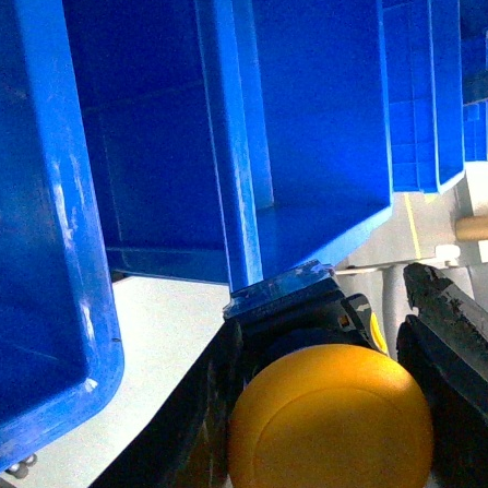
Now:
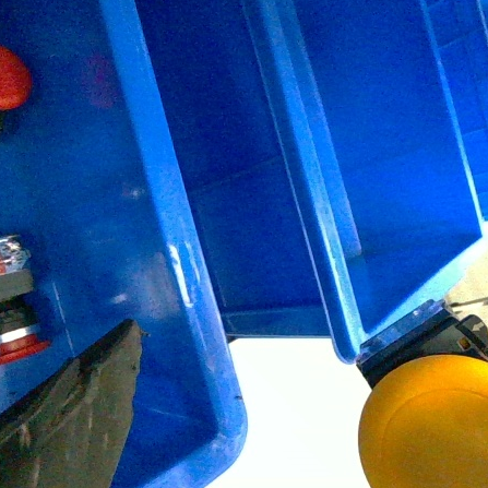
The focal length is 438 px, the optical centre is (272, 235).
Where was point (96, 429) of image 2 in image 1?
on the gripper
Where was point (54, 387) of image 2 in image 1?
on the gripper
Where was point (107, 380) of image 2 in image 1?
on the gripper
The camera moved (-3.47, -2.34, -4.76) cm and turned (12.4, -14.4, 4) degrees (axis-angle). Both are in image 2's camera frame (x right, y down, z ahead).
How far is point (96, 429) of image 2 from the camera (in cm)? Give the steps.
Same point in image 1: it moves with the camera, so can't triangulate
Depth by eye ≈ 7.9 cm
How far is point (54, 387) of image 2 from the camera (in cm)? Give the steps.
Same point in image 1: it moves with the camera, so can't triangulate
Depth by eye ≈ 7.5 cm
